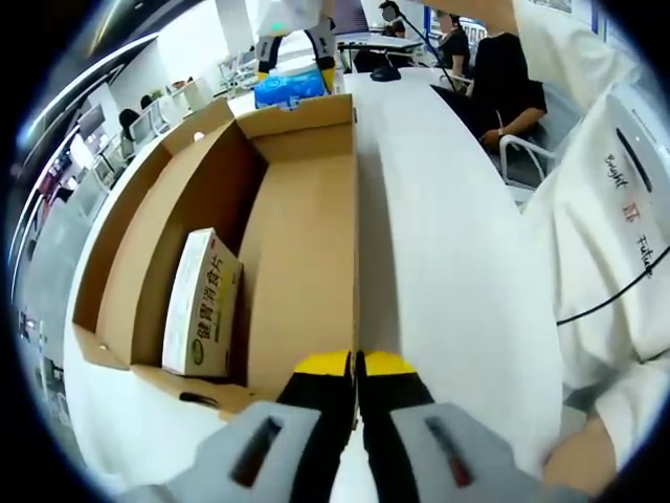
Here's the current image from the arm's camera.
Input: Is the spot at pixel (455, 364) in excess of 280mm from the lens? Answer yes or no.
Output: No.
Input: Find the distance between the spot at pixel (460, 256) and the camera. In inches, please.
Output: 8in.
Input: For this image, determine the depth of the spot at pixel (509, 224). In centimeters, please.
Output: 21cm.
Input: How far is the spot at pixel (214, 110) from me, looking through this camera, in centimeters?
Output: 20cm.
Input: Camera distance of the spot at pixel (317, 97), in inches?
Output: 8in.
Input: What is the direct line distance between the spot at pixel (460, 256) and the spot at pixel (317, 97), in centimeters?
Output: 23cm.
